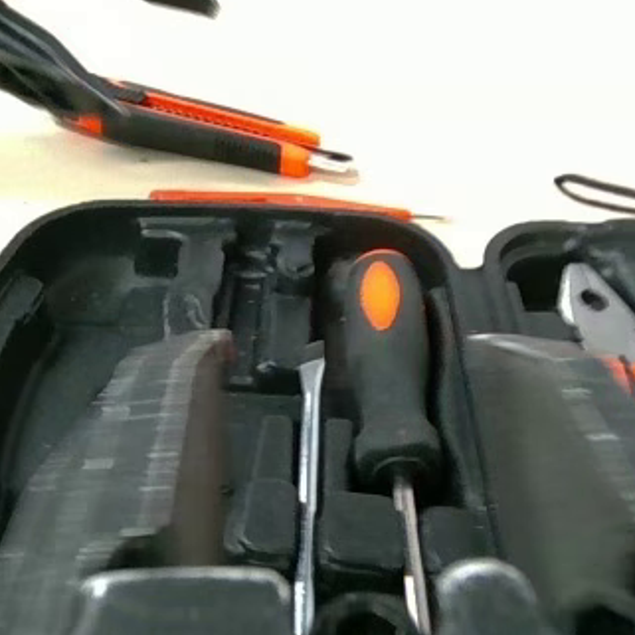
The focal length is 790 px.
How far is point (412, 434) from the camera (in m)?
0.194
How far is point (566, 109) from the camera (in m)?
0.428
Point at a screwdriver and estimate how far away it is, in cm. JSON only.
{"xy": [384, 323], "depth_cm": 22.5}
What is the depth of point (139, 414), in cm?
7.6
